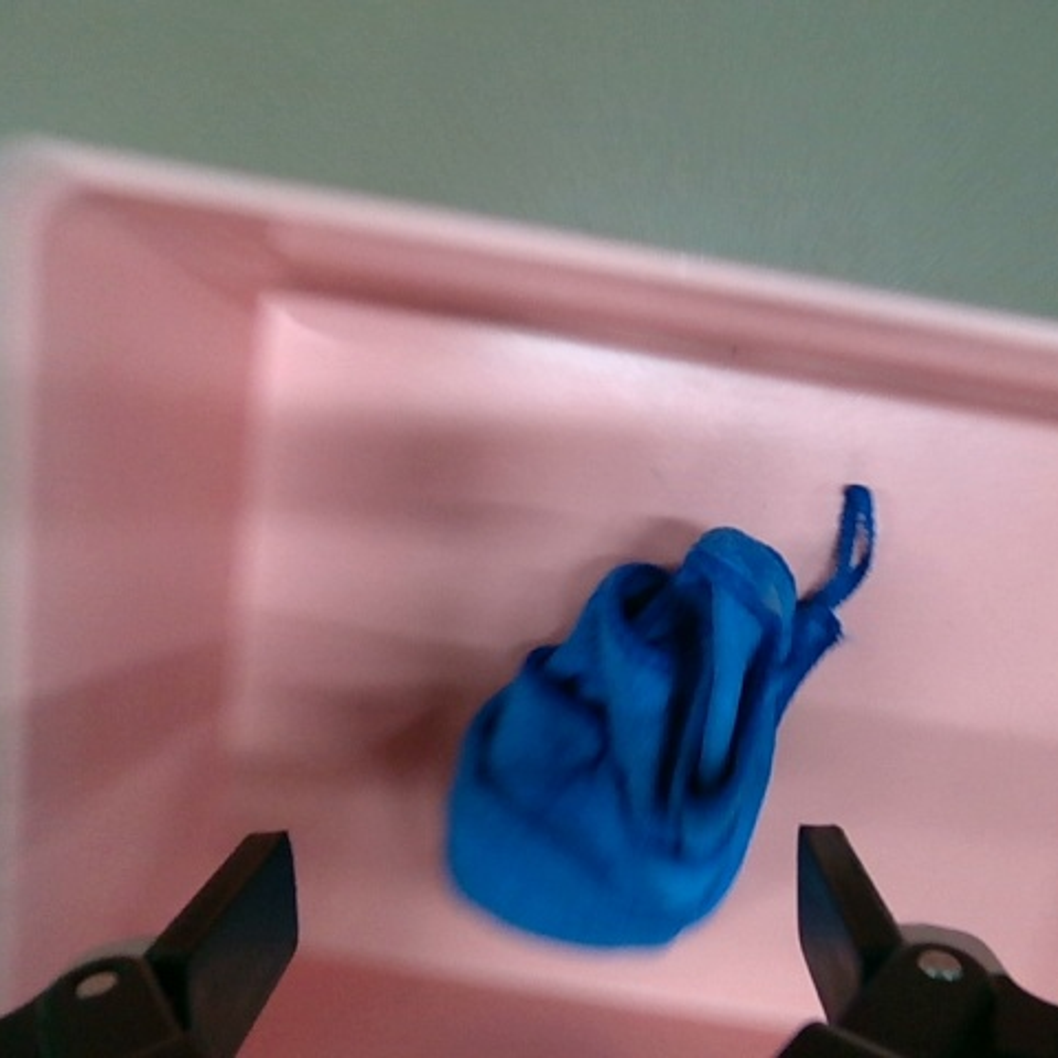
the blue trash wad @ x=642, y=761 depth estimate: 9 inches
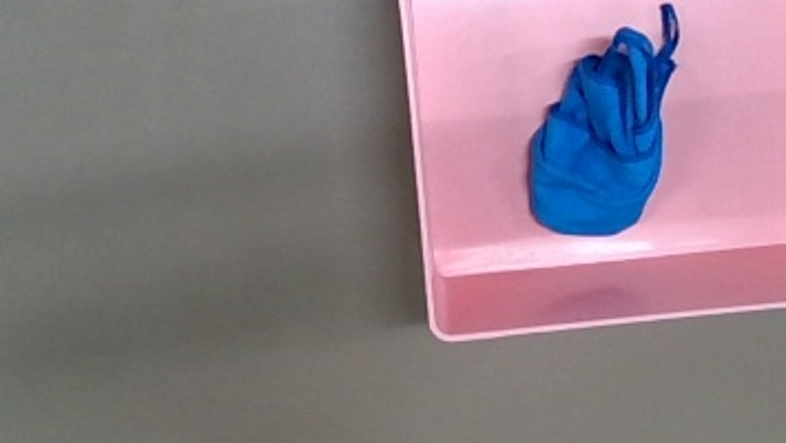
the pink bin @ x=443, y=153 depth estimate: 25 inches
